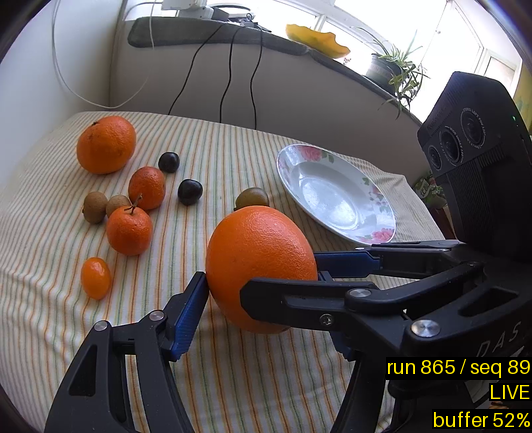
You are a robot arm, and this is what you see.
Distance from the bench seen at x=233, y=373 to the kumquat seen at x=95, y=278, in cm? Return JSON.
{"answer_cm": 10.8}
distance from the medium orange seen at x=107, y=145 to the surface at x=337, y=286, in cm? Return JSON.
{"answer_cm": 21.4}
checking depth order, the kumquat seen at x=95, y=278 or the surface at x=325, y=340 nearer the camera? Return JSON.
{"answer": "kumquat seen at x=95, y=278"}
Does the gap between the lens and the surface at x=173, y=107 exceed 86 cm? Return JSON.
{"answer": false}
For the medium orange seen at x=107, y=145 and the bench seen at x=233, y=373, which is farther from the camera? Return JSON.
{"answer": "medium orange"}
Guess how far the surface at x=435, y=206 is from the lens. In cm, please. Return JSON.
{"answer_cm": 66.8}
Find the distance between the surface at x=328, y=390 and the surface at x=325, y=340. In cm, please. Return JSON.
{"answer_cm": 4.3}
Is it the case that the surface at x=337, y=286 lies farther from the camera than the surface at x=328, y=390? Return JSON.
{"answer": false}
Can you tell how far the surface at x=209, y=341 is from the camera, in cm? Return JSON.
{"answer_cm": 11.1}
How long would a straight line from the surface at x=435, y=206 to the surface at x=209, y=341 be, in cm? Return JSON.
{"answer_cm": 99.2}
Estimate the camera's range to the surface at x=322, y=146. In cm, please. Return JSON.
{"answer_cm": 56.0}
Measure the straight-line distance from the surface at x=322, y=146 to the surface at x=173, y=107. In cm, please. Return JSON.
{"answer_cm": 42.5}
